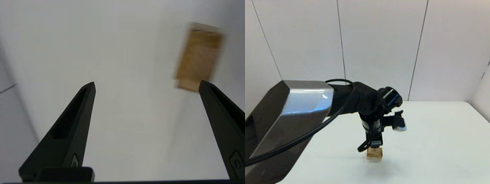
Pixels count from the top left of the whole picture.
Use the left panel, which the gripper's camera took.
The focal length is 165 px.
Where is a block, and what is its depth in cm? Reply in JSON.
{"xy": [198, 56], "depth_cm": 15.6}
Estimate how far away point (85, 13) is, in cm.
22.0
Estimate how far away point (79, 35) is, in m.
0.24
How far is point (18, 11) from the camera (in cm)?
26.3
